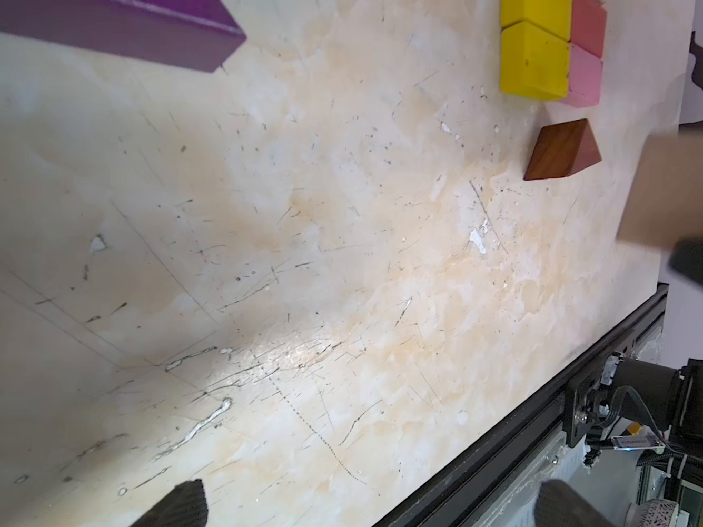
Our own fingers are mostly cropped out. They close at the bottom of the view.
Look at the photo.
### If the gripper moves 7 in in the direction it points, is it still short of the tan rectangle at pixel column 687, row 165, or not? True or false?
False

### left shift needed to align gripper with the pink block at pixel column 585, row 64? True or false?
False

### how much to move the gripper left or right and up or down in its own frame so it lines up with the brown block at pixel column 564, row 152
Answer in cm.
right 12.9, up 6.6

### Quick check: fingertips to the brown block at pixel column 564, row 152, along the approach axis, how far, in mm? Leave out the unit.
183

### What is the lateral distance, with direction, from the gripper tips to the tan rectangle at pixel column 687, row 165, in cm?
right 12.0

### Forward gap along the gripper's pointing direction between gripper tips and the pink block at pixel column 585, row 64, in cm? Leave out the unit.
22.9

